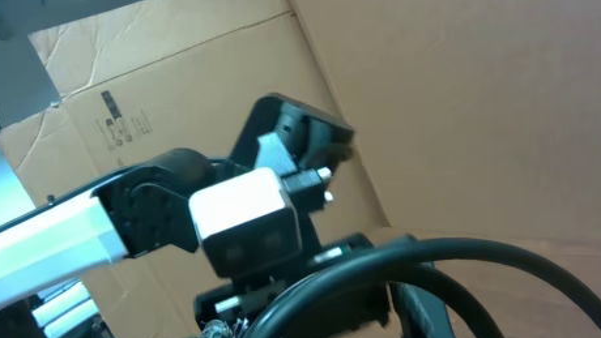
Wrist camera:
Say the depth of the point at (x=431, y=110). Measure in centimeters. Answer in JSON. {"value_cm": 90.3}
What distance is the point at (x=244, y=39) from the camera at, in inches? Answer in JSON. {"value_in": 42.4}
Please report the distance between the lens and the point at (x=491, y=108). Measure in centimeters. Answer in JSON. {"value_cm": 79.9}
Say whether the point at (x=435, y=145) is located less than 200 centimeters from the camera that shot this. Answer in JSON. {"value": true}
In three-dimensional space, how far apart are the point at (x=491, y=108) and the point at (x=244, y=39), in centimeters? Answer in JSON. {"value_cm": 59.7}
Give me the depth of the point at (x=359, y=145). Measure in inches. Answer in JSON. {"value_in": 44.8}
